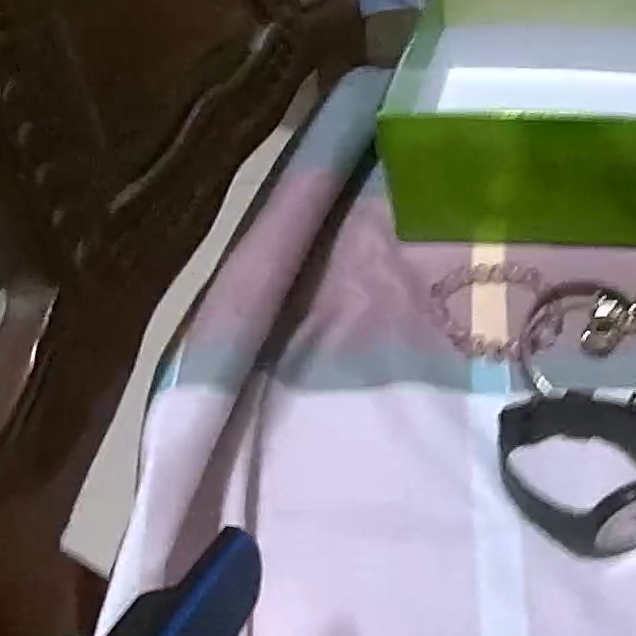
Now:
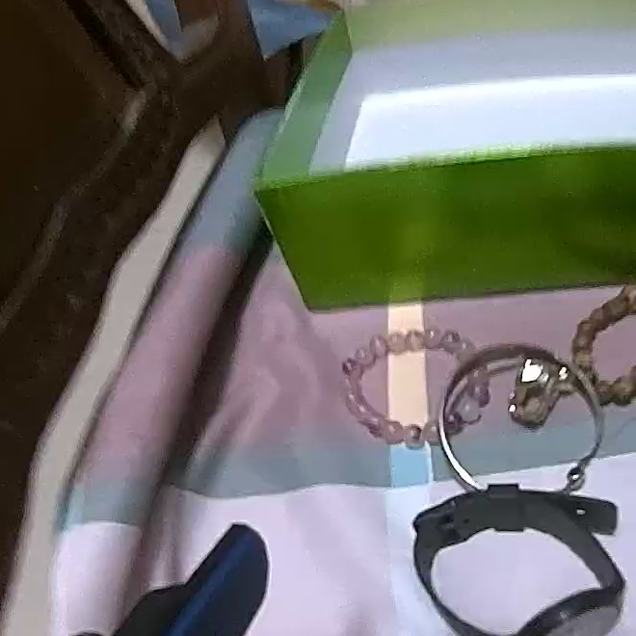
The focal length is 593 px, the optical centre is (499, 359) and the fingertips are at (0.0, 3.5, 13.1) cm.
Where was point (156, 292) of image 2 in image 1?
[257, 206]
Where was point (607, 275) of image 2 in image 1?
out of view
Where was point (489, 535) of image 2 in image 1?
[559, 439]
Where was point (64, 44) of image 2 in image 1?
out of view
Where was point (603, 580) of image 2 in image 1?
out of view
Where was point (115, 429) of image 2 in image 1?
[220, 307]
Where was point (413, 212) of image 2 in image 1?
[501, 161]
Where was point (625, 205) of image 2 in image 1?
out of view
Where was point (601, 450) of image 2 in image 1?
out of view
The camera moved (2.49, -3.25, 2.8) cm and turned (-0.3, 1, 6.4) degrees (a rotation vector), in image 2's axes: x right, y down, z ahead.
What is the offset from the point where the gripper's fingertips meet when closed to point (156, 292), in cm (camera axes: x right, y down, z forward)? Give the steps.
Match in image 1: (257, 206)
Lens distortion: too large to triangulate
Estimated depth ≈ 22.1 cm
Right of the camera ≈ -14.6 cm
Down from the camera ≈ -2.9 cm
From the fingertips = (right, down, depth) − fingertips = (-14.6, -2.9, 22.1) − (0.0, 3.5, 13.1) = (-14.6, -6.4, 9.0) cm
Between the fingers? no
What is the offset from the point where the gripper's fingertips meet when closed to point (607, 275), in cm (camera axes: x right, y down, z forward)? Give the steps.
Match in image 1: out of view, so can't triangulate
Estimated depth ≈ 24.8 cm
Right of the camera = (x − centre x) × depth / focal length = (607 − 499) × 24.8 / 593 = 4.5 cm
Down from the camera = (y − centre y) × depth / focal length = (275 − 359) × 24.8 / 593 = -3.5 cm
From the fingertips = (right, down, depth) − fingertips = (4.5, -3.5, 24.8) − (0.0, 3.5, 13.1) = (4.5, -7.0, 11.7) cm
Between the fingers? no
